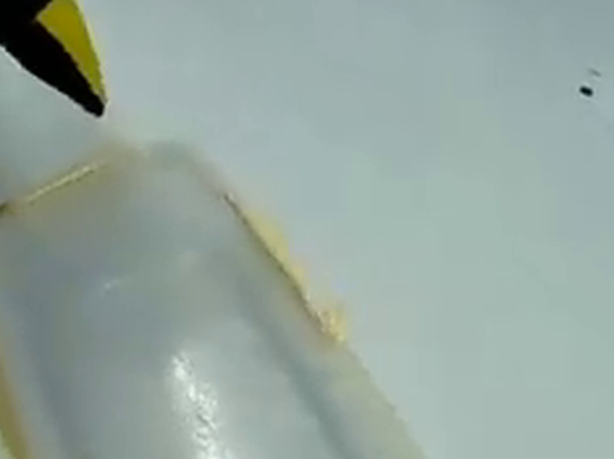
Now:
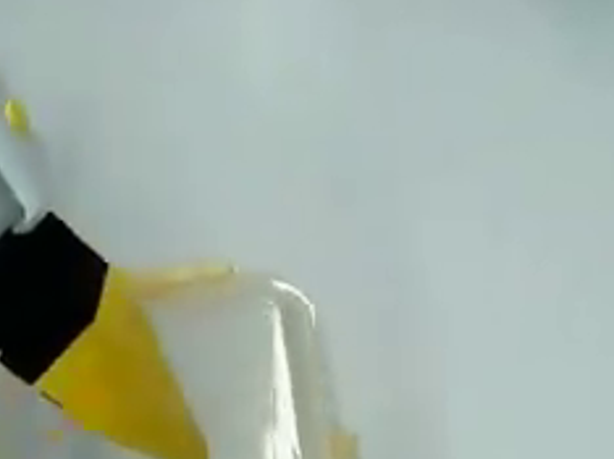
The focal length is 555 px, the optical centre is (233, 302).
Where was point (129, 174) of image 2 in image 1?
[10, 172]
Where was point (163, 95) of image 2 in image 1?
[16, 108]
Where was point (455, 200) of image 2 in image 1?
[277, 106]
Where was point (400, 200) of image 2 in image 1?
[234, 119]
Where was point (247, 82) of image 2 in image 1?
hidden
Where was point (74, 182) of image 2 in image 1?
out of view
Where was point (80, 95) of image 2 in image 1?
out of view
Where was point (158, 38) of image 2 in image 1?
out of view
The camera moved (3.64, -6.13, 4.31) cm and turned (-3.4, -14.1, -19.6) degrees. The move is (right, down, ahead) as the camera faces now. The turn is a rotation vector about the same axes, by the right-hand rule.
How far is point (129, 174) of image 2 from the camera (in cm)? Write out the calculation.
Match in image 1: (10, 172)
Lens distortion: too large to triangulate
Estimated depth ≈ 30.2 cm
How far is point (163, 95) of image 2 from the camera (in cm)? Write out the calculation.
Match in image 1: (16, 108)
Lens distortion: too large to triangulate
Estimated depth ≈ 33.1 cm
